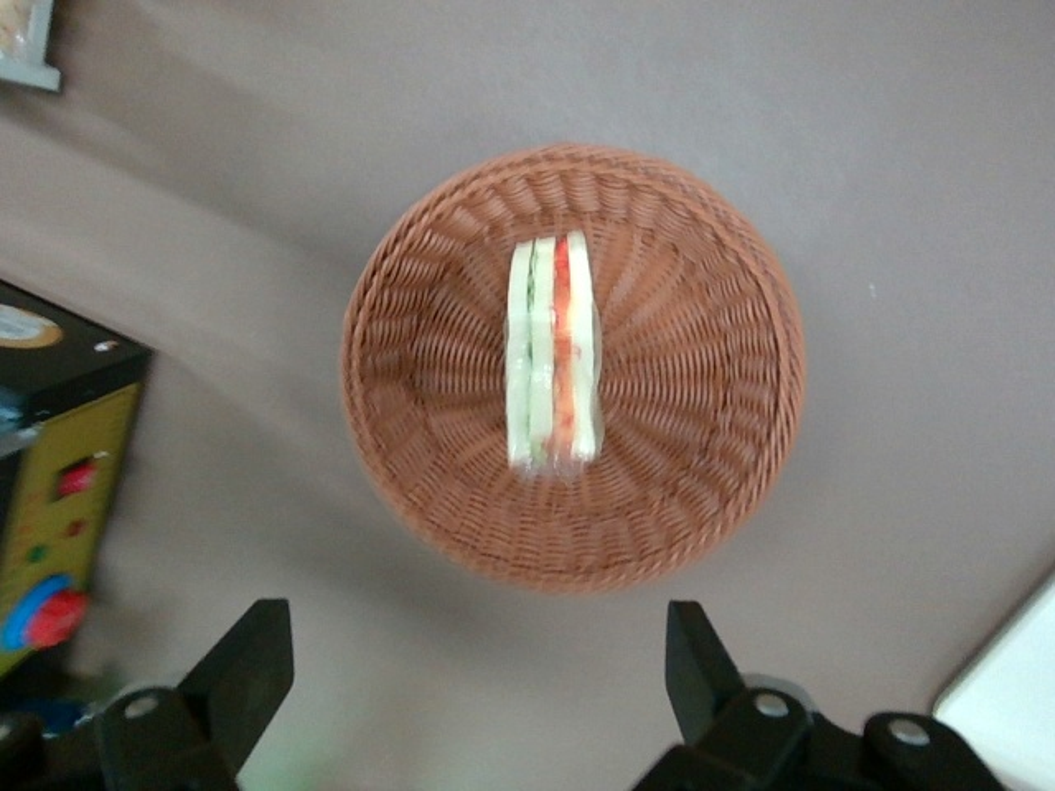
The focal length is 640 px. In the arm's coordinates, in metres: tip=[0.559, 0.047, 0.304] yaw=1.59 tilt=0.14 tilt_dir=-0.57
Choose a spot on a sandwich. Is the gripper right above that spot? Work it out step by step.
Sandwich: at (553, 353)
Where the gripper would land: (535, 401)
Gap right in the image ≈ 0.009 m
Gap up in the image ≈ 0.023 m
Image right, in the arm's axes = (cos(yaw), sin(yaw)) = (cos(1.59), sin(1.59)) = (-0.019, 1.000)
Image up, in the arm's axes = (-sin(yaw), cos(yaw)) = (-1.000, -0.019)
Move = gap right × image right + gap up × image up = 0.009 × (-0.019, 1.000) + 0.023 × (-1.000, -0.019) = (-0.023, 0.009) m
Target = tip + move = (0.559, 0.047) + (-0.023, 0.009) = (0.536, 0.056) m
Distance to move = √((-0.023)² + 0.009²) = 0.025 m
Lined up (within 0.02 m)? 0.025 ≥ 0.02, so no
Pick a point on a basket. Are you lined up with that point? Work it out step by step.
Basket: at (727, 414)
Where the gripper would land: (535, 401)
Gap right in the image ≈ 0.126 m
Gap up in the image ≈ -0.036 m
Image right, in the arm's axes = (cos(yaw), sin(yaw)) = (cos(1.59), sin(1.59)) = (-0.019, 1.000)
Image up, in the arm's axes = (-sin(yaw), cos(yaw)) = (-1.000, -0.019)
Move = gap right × image right + gap up × image up = 0.126 × (-0.019, 1.000) + (-0.036) × (-1.000, -0.019) = (0.034, 0.127) m
Target = tip + move = (0.559, 0.047) + (0.034, 0.127) = (0.593, 0.174) m
Distance to move = √(0.034² + 0.127²) = 0.131 m
Lined up (within 0.02 m)? 0.131 ≥ 0.02, so no
